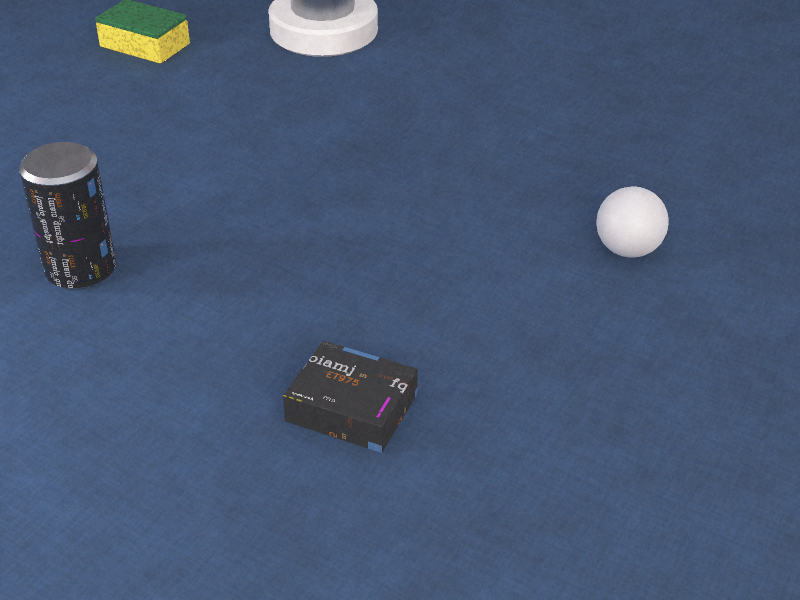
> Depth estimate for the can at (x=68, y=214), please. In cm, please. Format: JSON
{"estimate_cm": 100.0}
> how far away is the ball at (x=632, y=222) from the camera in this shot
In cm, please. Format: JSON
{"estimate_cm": 105.5}
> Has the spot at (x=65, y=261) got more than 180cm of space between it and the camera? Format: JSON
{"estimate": false}
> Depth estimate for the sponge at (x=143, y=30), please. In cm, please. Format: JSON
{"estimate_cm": 136.7}
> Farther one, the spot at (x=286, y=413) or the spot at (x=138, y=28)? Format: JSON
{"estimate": "spot at (x=138, y=28)"}
